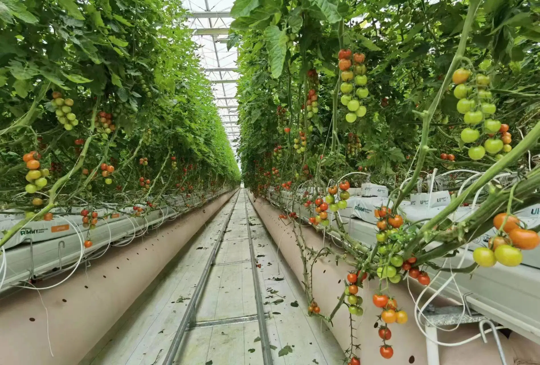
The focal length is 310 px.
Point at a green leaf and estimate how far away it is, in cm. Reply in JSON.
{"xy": [276, 48], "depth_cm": 101.1}
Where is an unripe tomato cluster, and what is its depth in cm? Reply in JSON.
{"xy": [479, 115], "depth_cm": 76.2}
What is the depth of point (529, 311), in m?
0.958
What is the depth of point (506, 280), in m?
1.030
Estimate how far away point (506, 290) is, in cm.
103.0
